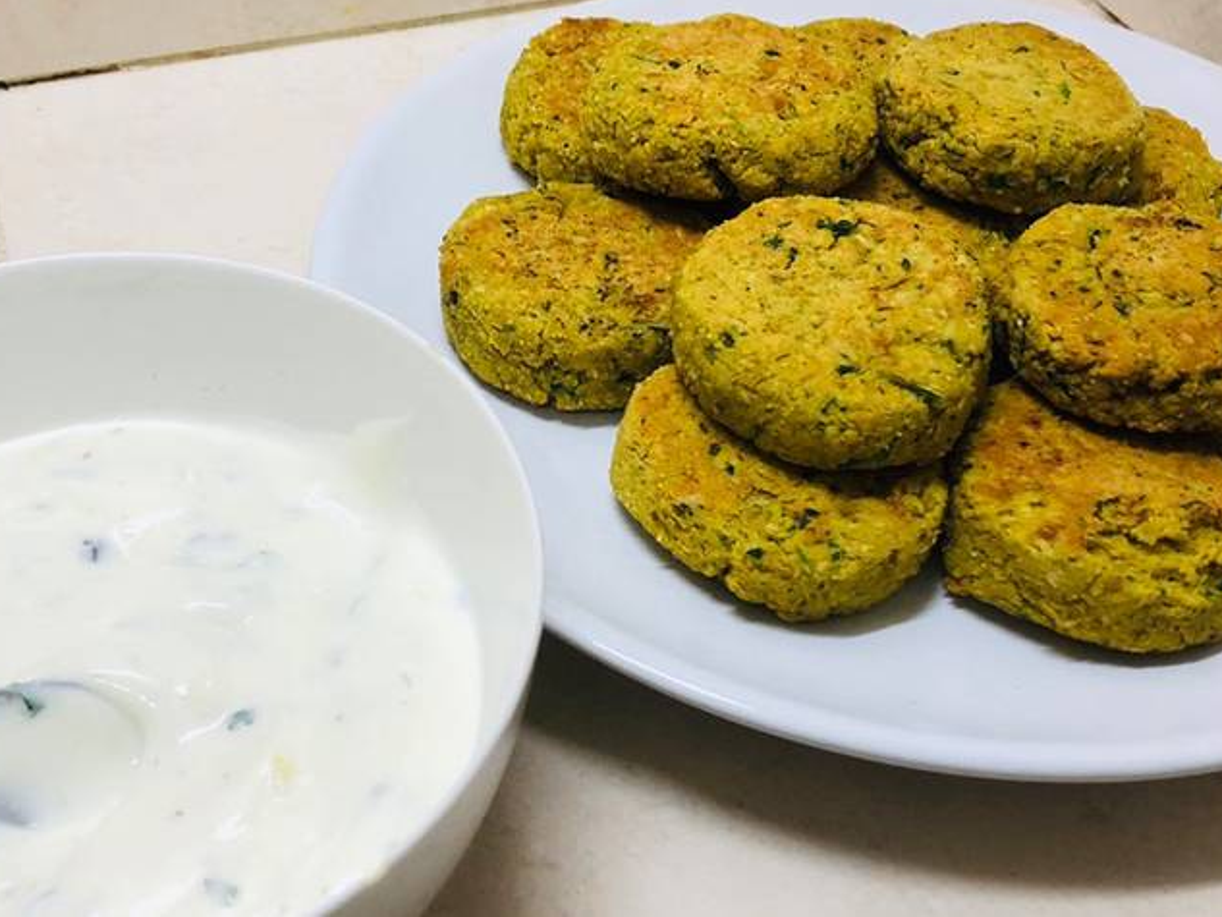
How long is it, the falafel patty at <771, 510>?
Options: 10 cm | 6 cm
6 cm
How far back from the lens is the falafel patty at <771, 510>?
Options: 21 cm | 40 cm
40 cm
